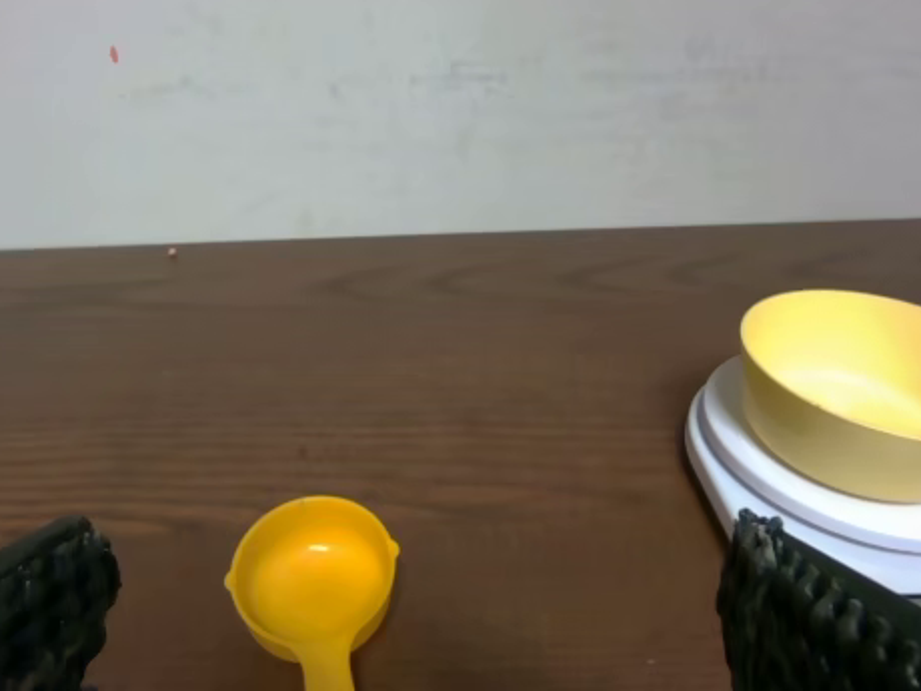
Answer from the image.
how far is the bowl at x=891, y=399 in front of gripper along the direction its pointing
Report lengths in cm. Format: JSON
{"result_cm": 20.5}
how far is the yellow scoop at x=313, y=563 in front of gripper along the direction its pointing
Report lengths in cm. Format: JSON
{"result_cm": 13.8}
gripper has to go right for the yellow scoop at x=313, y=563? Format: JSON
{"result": false}
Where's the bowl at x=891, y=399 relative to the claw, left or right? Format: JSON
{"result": "right"}
